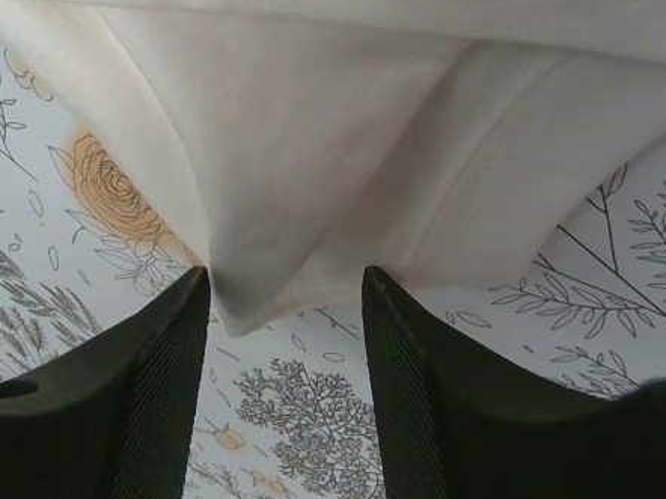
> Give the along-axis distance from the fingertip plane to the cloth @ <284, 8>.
0.019 meters
